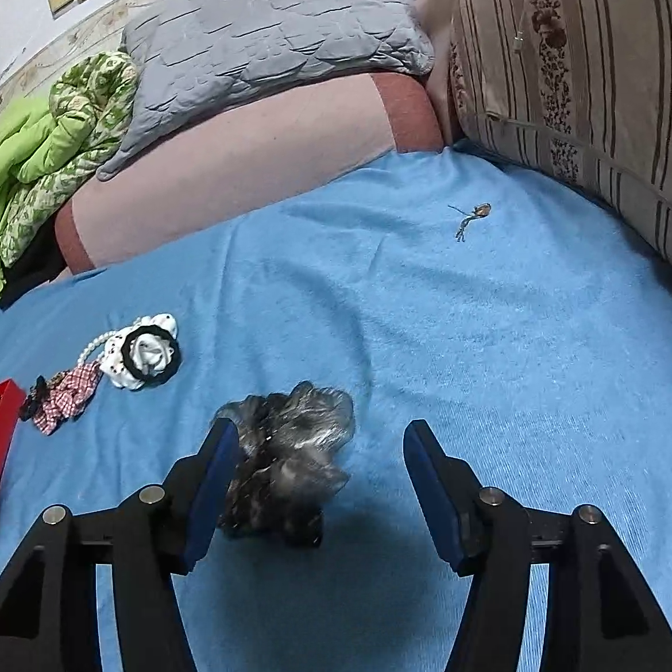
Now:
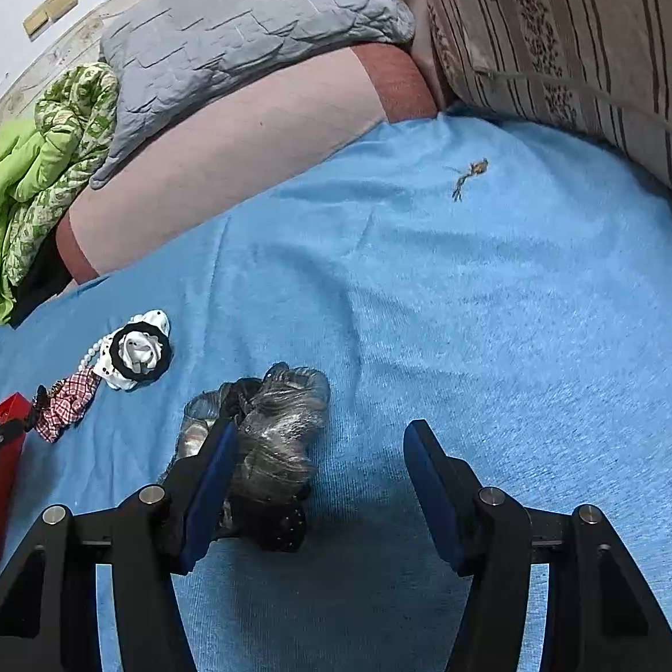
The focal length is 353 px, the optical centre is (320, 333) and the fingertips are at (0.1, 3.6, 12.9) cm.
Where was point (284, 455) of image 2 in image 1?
[318, 464]
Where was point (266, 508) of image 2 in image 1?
[296, 508]
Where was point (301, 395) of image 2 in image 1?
[333, 413]
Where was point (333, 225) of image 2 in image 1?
[344, 251]
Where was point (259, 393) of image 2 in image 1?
[289, 408]
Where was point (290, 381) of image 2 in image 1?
[318, 399]
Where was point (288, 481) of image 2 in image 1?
[324, 486]
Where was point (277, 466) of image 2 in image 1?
[313, 472]
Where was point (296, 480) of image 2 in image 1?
[332, 485]
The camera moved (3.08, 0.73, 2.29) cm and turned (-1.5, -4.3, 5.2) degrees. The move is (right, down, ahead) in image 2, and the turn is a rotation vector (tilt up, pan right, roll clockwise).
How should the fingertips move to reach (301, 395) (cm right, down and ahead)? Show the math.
Same point in image 1: (333, 413)
Lens distortion: small
With the camera's turn undone = (333, 413) rotated by (1.5, 4.3, -5.2) degrees = (366, 401)
Disparity in x = 366 - 301 = 65 px
Pixels from centre = 366 - 320 = 46 px
Depth = (focal length * move right - pixels from centre * move ahead) / disparity = (353 * 3.08 - 46 * 2.29) / 65 = (1087.24 - 105.34) / 65 = 981.9 / 65 = 15.1 cm
Right of the camera = (x - centre x) * depth / focal length = (301 - 320) * 15.1 / 353 = -0.8 cm
Down from the camera = (y - centre y) * depth / focal length = (395 - 333) * 15.1 / 353 = 2.7 cm
From the fingertips = (right, down, depth) - fingertips = (-0.8, 2.7, 15.1) - (0.1, 3.6, 12.9) = (-0.9, -0.9, 2.2) cm
If I closed now, would that point be between the fingertips? no
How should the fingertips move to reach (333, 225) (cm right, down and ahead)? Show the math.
Same point in image 1: (344, 251)
Lens distortion: small
With the camera's turn undone = (344, 251) rotated by (1.5, 4.3, -5.2) degrees = (363, 237)
Disparity in x = 363 - 333 = 30 px
Pixels from centre = 363 - 320 = 43 px
Depth = (focal length * move right - pixels from centre * move ahead) / disparity = (353 * 3.08 - 43 * 2.29) / 30 = (1087.24 - 98.47) / 30 = 988.77 / 30 = 33.0 cm
Right of the camera: about 1.3 cm
Down from the camera: about -10.4 cm
From the fingertips = (right, down, depth) - fingertips = (1.3, -10.4, 33.0) - (0.1, 3.6, 12.9) = (1.2, -14.0, 20.1) cm
If I closed now, would that point be between the fingertips? no
